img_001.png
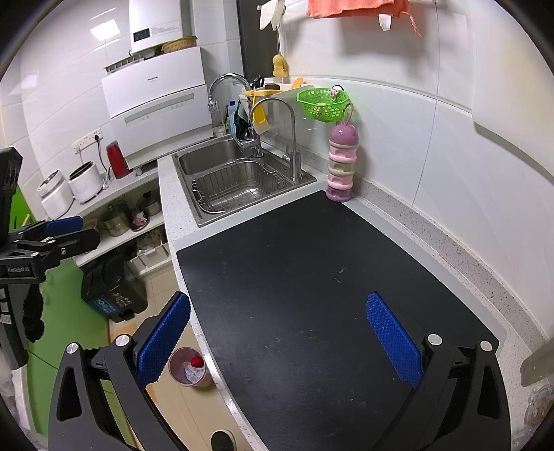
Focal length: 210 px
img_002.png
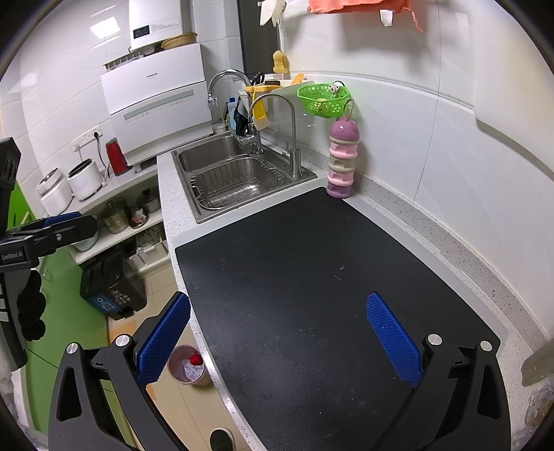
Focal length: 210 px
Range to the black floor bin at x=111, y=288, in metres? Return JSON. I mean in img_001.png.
{"estimate_m": 0.983}
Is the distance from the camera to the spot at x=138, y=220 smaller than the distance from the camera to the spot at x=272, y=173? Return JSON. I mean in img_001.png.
{"estimate": false}
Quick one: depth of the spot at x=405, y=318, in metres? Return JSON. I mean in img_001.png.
{"estimate_m": 0.079}
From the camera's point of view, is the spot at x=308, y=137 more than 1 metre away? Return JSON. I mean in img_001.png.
{"estimate": false}
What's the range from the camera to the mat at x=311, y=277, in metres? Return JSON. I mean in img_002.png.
{"estimate_m": 0.398}
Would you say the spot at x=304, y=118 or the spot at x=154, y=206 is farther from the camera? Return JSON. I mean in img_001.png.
{"estimate": "spot at x=154, y=206"}
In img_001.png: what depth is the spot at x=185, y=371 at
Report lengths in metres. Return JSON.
{"estimate_m": 0.887}
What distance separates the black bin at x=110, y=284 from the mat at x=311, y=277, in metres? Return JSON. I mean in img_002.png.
{"estimate_m": 1.260}
